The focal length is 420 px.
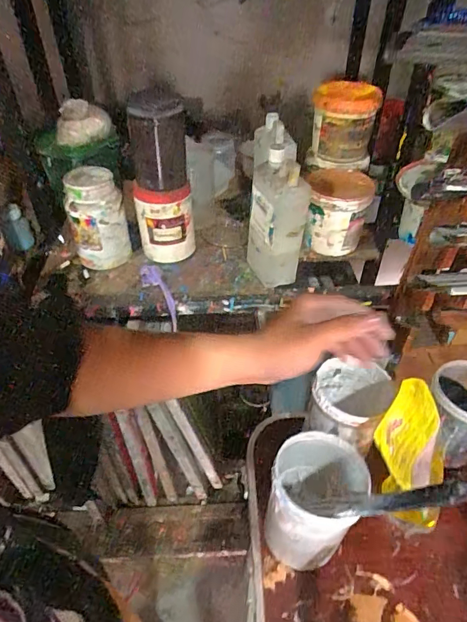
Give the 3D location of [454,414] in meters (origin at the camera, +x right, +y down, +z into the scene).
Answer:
(0.273, 0.128, 0.520)

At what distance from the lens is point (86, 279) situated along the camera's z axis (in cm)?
77.3

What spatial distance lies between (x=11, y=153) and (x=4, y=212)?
116mm

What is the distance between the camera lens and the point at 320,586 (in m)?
0.483

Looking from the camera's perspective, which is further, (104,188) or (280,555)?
(104,188)

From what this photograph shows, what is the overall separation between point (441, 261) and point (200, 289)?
1.293 feet

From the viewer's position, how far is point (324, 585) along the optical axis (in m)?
0.483

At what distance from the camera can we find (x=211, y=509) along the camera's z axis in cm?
109.0

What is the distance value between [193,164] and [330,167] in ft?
0.870

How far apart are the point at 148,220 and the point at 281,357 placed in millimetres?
484

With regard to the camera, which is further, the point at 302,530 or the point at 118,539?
the point at 118,539

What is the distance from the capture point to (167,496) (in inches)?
43.37

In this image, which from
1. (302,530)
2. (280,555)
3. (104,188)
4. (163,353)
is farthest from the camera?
(104,188)

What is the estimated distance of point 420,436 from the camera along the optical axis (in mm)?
496

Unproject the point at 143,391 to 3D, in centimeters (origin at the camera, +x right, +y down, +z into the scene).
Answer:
(-7.8, 6.9, 36.3)

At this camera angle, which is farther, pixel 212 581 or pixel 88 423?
pixel 212 581

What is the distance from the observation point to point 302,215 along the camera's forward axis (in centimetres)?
64.2

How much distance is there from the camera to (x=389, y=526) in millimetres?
535

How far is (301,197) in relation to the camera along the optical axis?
620 millimetres

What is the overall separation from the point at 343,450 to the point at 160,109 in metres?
0.522

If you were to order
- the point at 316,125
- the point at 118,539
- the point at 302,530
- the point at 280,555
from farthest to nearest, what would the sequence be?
the point at 118,539 > the point at 316,125 > the point at 280,555 > the point at 302,530

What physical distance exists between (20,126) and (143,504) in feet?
3.026

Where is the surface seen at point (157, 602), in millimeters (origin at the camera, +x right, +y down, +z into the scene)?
(-191, 736, 1060)
